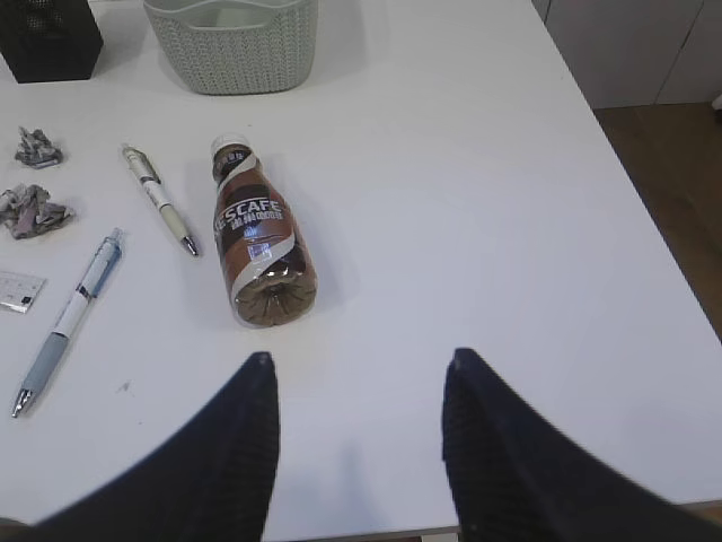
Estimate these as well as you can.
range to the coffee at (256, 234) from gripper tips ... 24.8 cm
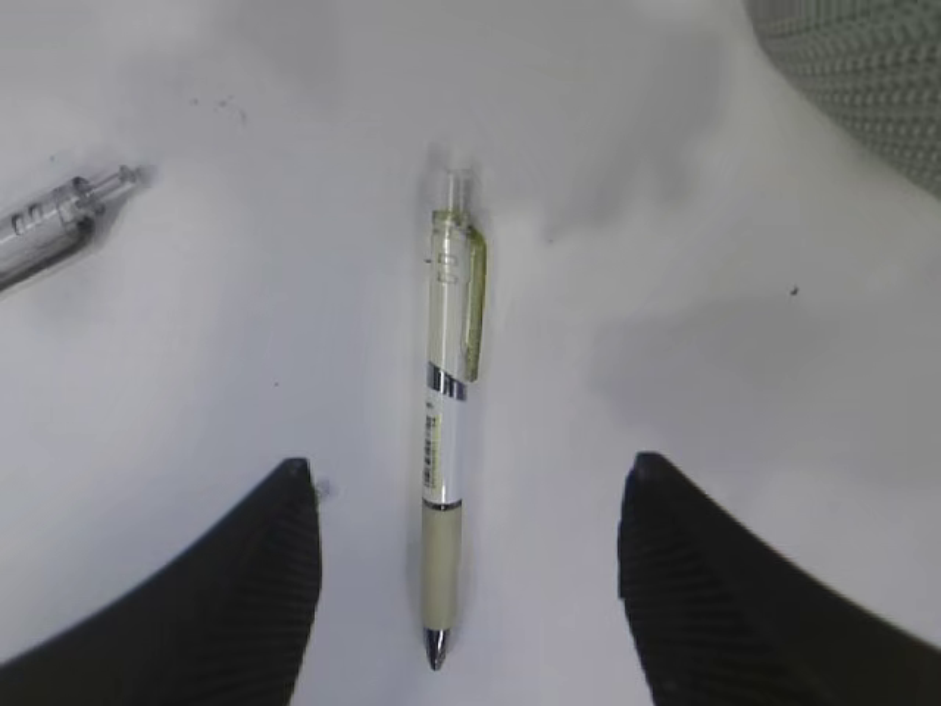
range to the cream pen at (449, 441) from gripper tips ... 8.8 cm
